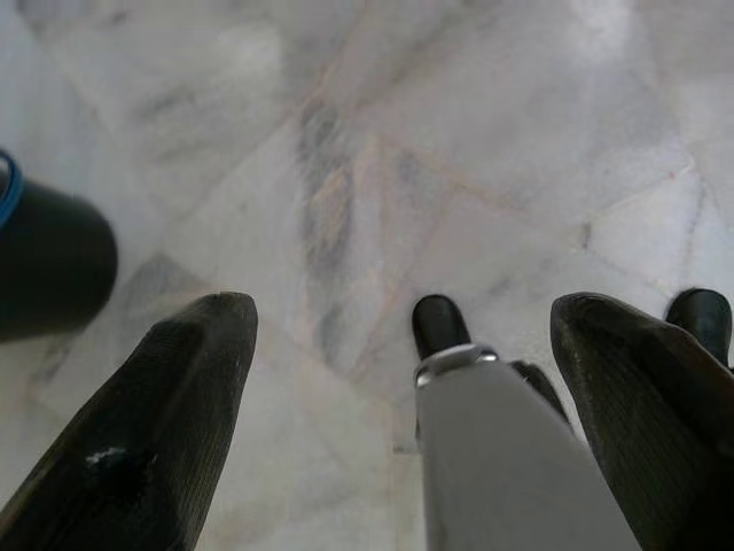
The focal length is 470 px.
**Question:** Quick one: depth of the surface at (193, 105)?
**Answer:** Roughly 74.2 centimeters.

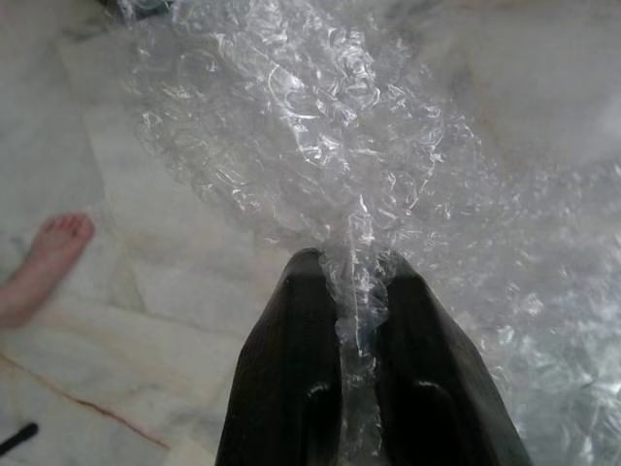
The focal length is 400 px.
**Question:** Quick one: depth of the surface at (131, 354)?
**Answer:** Roughly 75.3 centimeters.

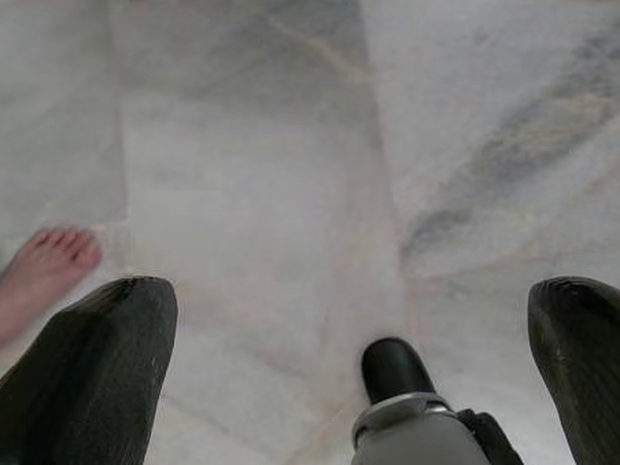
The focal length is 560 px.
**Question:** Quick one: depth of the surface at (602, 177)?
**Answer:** Roughly 62.2 centimeters.

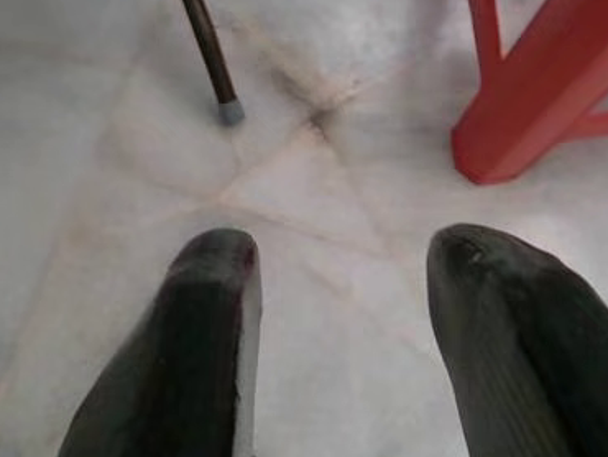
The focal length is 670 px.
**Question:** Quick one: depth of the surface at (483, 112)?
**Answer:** Roughly 63.9 centimeters.

